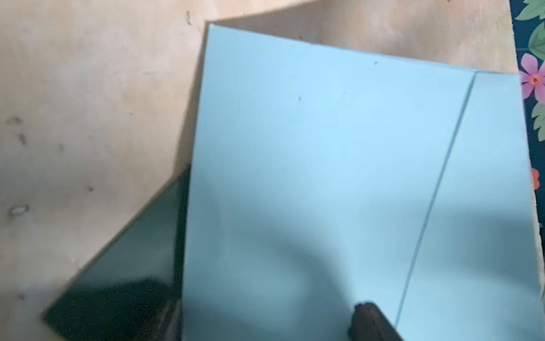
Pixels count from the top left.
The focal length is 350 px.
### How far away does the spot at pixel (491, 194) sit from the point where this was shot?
About 10.9 centimeters.

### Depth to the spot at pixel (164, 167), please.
About 9.4 centimeters.

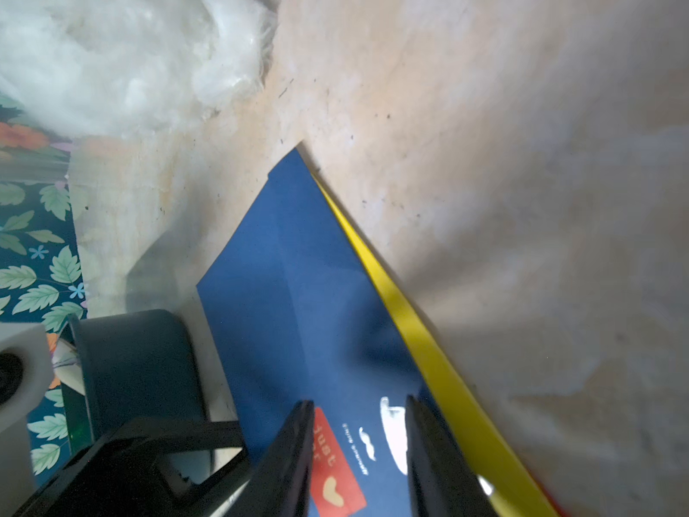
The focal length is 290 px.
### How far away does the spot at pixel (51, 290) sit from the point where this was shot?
About 64.0 centimeters.

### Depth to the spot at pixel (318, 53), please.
About 11.8 centimeters.

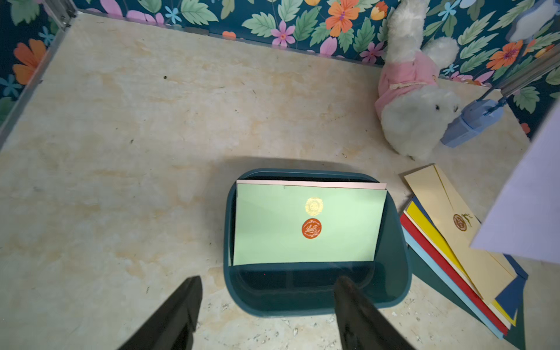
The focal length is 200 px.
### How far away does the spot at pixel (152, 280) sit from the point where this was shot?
About 25.3 centimeters.

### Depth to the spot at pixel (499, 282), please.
About 34.4 centimeters.

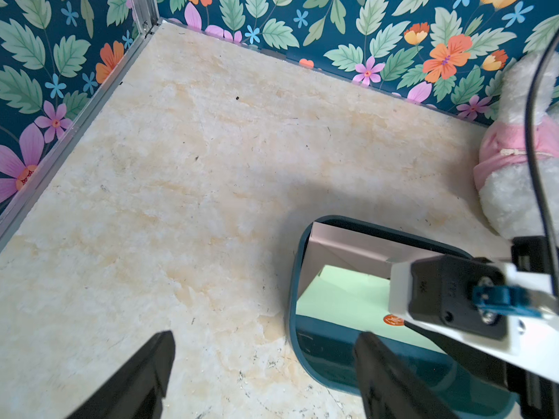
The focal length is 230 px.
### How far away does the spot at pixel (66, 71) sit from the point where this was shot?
About 34.8 centimeters.

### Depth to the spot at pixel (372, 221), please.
About 37.0 centimeters.

